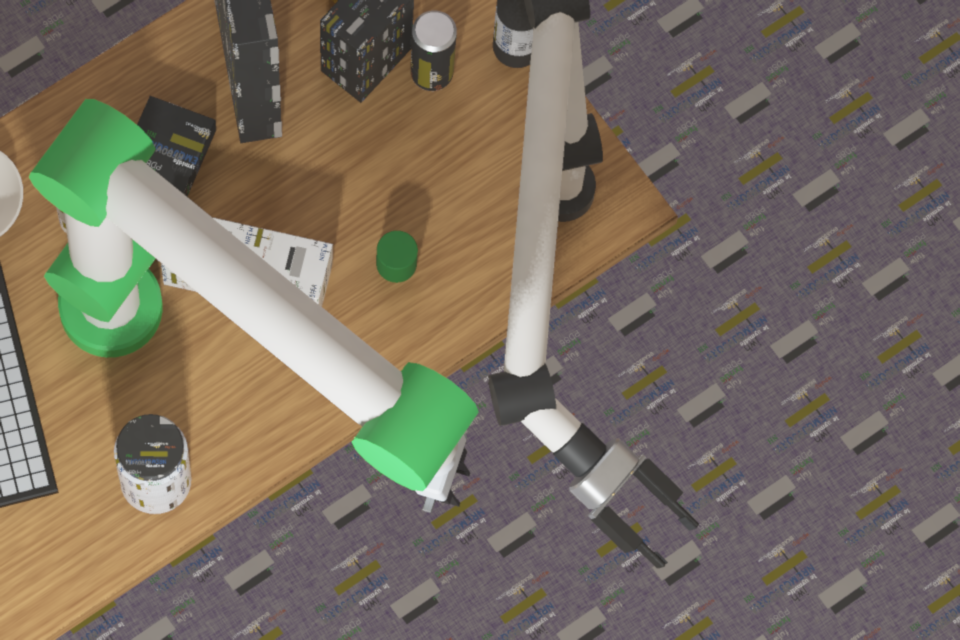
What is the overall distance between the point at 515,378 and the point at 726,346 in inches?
50.19

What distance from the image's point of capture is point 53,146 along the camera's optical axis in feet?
12.880

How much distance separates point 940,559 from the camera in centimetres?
528.2

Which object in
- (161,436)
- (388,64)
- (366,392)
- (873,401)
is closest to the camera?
(366,392)

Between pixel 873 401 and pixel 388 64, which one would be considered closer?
pixel 388 64

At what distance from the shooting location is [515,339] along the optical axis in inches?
163.29

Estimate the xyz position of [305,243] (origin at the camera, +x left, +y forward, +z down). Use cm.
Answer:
(20.7, 439.1, -9.1)

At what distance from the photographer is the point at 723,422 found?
5.336 m

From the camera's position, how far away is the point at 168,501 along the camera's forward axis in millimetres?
4313

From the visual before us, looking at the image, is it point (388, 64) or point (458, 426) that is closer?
point (458, 426)

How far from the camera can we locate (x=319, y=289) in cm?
437.4

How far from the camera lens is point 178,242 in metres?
3.905

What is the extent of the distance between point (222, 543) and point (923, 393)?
103.3cm

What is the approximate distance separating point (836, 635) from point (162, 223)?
1669 millimetres

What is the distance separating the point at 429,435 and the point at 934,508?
5.261ft

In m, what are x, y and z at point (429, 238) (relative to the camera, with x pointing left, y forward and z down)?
(0.061, 4.475, -0.098)

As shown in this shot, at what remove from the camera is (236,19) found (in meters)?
4.224

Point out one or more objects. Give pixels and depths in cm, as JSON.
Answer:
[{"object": "can", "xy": [433, 50], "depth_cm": 441.2}, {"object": "jar", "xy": [152, 464], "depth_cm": 422.3}]
